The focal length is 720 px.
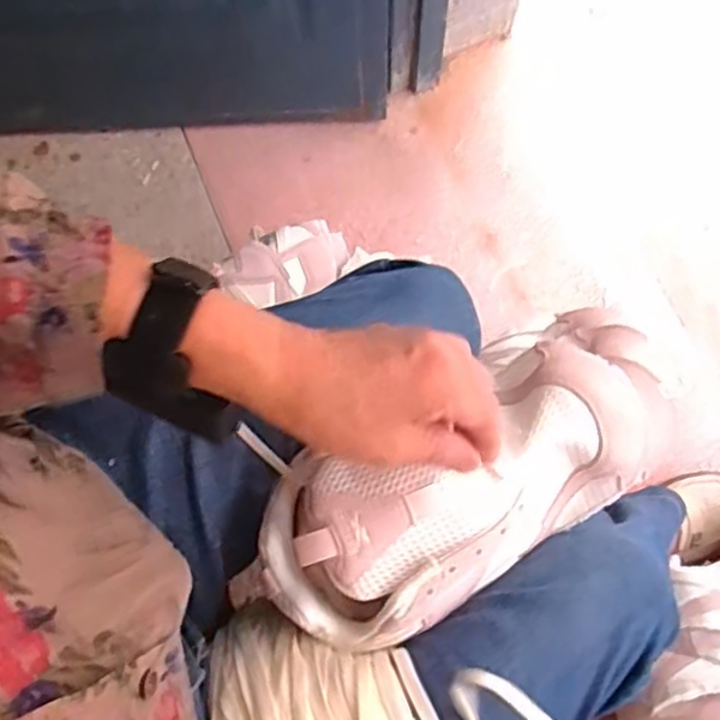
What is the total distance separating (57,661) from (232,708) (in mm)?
152

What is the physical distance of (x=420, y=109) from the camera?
1.02 meters

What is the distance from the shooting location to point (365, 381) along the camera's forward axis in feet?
0.97

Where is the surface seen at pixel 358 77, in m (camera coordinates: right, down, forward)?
(-0.002, -0.369, 0.942)

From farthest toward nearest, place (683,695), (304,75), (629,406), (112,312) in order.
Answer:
1. (304,75)
2. (683,695)
3. (629,406)
4. (112,312)

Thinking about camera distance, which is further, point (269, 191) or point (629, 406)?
point (269, 191)

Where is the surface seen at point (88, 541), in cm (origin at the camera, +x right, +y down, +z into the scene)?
(-11.9, 8.0, 31.7)

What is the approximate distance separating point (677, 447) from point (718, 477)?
0.191 feet

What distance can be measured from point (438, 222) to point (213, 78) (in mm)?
345

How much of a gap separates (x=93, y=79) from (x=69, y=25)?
0.09 meters

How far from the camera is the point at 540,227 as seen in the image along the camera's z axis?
3.174 feet

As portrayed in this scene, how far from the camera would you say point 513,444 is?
400 mm

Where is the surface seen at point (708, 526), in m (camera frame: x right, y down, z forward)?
(0.385, 0.184, 0.798)

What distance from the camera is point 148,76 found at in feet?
2.95

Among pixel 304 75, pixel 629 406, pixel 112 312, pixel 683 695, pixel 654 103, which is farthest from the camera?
pixel 654 103

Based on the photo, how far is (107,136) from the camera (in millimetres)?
1006

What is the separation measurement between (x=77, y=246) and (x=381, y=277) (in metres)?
0.23

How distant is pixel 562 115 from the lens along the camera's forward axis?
3.443 feet

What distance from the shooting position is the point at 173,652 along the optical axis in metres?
0.31

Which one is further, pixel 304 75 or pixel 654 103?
pixel 654 103

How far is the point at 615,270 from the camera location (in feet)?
3.10

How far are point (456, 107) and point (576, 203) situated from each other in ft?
0.71

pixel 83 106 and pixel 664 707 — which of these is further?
pixel 83 106
